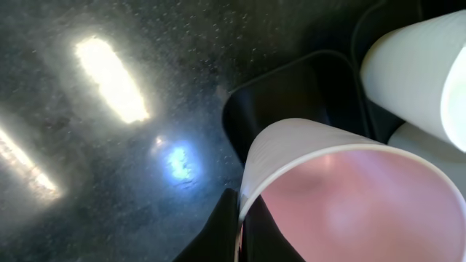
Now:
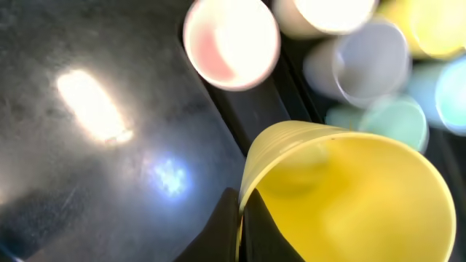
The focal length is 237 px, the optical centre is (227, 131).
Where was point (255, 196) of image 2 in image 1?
on the gripper
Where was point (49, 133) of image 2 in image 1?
[48, 207]
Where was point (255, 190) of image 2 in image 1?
on the gripper
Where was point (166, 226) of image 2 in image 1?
out of view
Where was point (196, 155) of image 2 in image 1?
hidden
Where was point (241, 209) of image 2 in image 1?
on the gripper
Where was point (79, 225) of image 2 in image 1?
out of view
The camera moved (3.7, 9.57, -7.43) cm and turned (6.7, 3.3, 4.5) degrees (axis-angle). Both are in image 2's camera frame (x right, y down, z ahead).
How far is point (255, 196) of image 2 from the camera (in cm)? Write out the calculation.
In image 1: it moves with the camera, so can't triangulate
Depth by eye ≈ 9.0 cm
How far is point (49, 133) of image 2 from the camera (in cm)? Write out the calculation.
In image 1: (48, 207)
Lens distortion: small
With the camera's turn undone = (48, 207) rotated by (-6.7, -3.3, -4.5) degrees = (24, 260)
Parallax in y = 260 - 133 = 127 px
Pixels from centre = 260 - 131 = 129 px
Depth = (focal length × move down - pixels from centre × move ahead) / parallax = (237 × 9.57 - 129 × (-7.43)) / 127 = (2268.09 - (-958.47)) / 127 = 3226.56 / 127 = 25.4 cm
